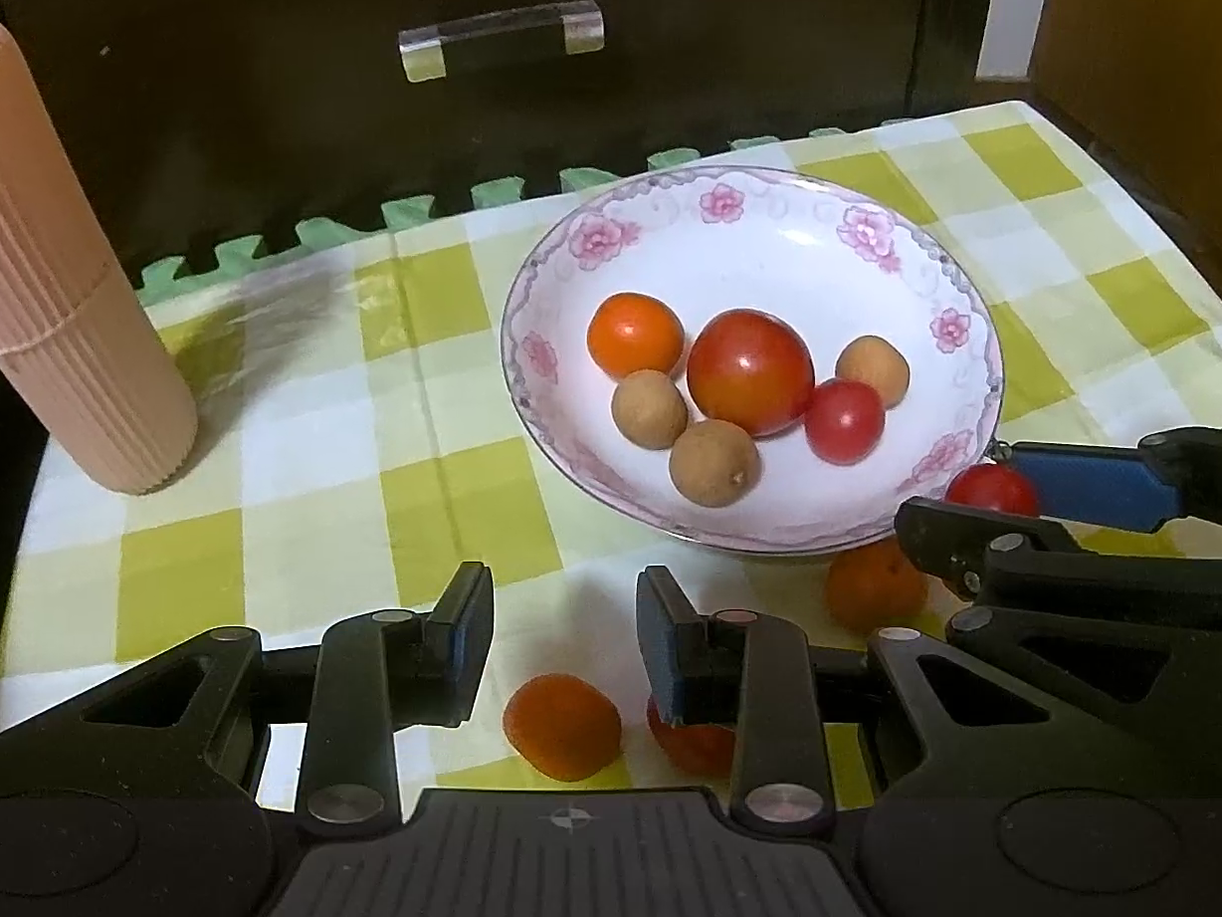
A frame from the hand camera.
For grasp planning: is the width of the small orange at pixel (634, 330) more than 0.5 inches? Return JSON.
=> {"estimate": true}
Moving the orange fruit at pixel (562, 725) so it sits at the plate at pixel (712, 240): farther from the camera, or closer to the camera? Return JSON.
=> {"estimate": "farther"}
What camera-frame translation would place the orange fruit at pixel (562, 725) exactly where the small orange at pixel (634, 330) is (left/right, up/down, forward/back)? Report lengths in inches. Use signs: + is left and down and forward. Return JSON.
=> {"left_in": -1.0, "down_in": -4.4, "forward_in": 2.9}
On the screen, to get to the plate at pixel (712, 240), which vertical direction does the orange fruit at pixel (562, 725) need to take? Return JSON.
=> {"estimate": "up"}
